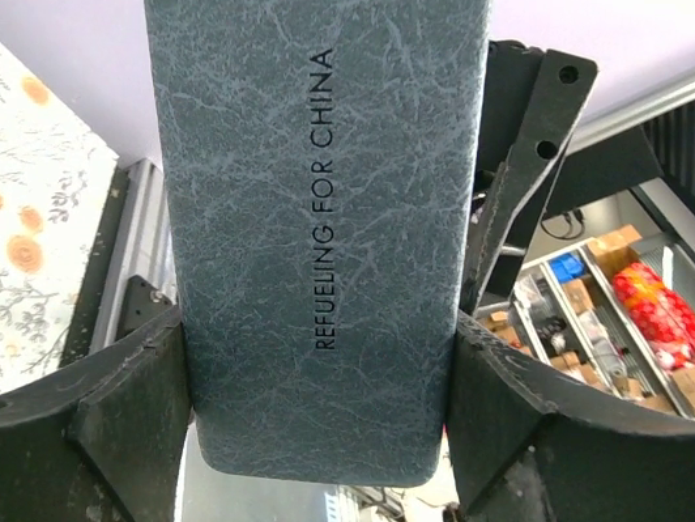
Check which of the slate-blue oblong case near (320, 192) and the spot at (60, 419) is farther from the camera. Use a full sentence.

Between the slate-blue oblong case near (320, 192) and the spot at (60, 419), the more distant from the lens is the slate-blue oblong case near (320, 192).

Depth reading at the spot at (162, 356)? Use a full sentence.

Relative to the camera, the spot at (162, 356) sits at a depth of 10.9 cm.

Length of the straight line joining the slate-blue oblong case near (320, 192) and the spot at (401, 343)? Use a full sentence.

As the crow flies, the slate-blue oblong case near (320, 192) to the spot at (401, 343) is 4.0 cm.

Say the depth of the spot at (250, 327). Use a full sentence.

Along the camera's viewing axis, the spot at (250, 327) is 12.0 cm out.

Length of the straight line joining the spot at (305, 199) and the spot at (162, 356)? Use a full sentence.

The distance of the spot at (305, 199) from the spot at (162, 356) is about 4.6 cm.

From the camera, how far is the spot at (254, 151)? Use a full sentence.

The camera sees the spot at (254, 151) at a depth of 10.4 cm.

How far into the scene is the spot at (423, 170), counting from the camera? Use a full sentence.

The distance between the lens and the spot at (423, 170) is 10.5 cm.

